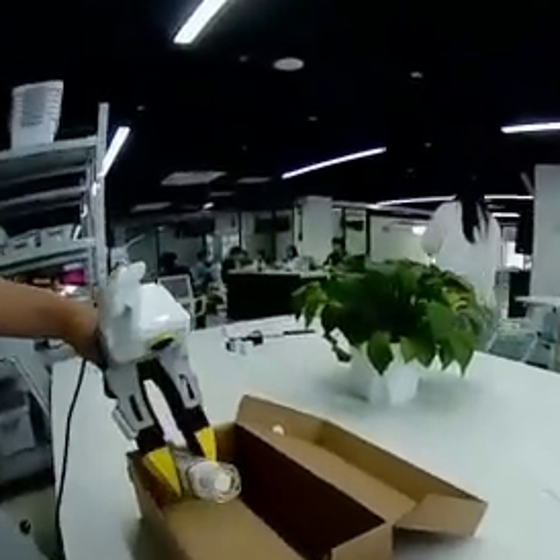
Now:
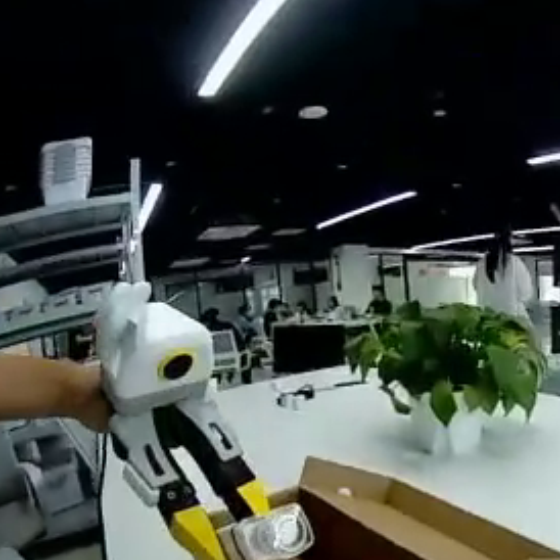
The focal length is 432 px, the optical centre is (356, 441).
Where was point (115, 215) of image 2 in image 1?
[80, 158]
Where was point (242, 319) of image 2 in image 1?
[200, 265]
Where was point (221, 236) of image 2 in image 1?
[185, 181]
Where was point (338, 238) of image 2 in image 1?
[302, 188]
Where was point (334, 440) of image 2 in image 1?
[276, 384]
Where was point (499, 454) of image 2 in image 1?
[436, 407]
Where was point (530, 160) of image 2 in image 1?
[505, 128]
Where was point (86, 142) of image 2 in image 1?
[58, 85]
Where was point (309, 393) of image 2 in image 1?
[258, 339]
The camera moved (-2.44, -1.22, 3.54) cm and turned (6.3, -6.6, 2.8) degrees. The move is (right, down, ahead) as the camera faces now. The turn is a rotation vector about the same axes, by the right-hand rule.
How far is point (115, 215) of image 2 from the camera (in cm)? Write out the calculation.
Match in image 1: (80, 158)
Lens distortion: too large to triangulate
Depth by eye ≈ 193.7 cm
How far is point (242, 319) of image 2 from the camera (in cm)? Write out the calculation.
Match in image 1: (200, 265)
Lens distortion: too large to triangulate
Depth by eye ≈ 595.3 cm
